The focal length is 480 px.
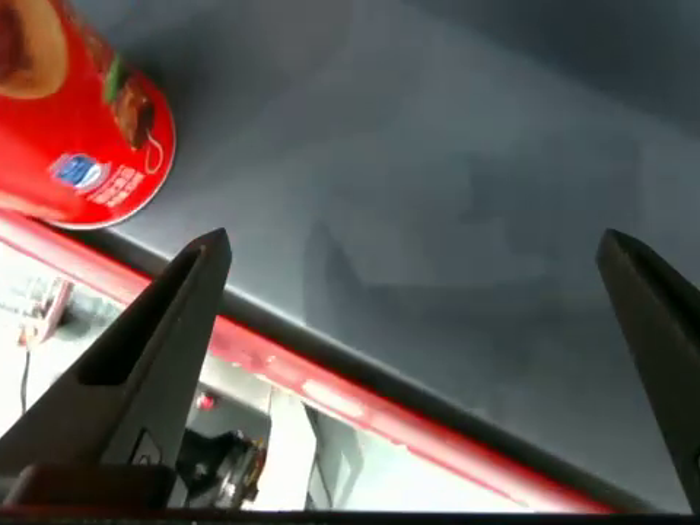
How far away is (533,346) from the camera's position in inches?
7.07

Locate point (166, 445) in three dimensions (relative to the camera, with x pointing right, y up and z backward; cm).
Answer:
(-3.4, -3.4, -9.1)

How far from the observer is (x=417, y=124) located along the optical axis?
0.634 ft

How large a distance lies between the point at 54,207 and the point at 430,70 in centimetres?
15.0

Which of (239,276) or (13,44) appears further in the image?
(239,276)

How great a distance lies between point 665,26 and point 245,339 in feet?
0.70

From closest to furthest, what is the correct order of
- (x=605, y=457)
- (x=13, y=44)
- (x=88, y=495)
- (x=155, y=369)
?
(x=88, y=495) < (x=155, y=369) < (x=13, y=44) < (x=605, y=457)

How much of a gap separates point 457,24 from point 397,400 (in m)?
0.16

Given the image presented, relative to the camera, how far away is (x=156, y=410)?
8.6 centimetres

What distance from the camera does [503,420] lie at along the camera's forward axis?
17.7cm

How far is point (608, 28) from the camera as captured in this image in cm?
19.5

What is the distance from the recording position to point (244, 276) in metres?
0.19

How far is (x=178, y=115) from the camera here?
7.96 inches

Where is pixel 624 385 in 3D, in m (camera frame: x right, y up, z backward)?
(0.104, -0.047, -0.176)

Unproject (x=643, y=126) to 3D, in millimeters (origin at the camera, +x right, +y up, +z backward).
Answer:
(119, 55, -189)

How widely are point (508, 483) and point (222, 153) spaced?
168mm

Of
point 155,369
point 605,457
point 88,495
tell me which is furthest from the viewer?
point 605,457

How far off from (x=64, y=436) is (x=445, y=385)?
5.29 inches

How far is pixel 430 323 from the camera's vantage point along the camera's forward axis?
0.598 ft

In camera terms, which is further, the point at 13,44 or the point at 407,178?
the point at 407,178

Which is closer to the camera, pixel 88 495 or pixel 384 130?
pixel 88 495

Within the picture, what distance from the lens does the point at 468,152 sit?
0.626 ft

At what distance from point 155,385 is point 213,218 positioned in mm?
115
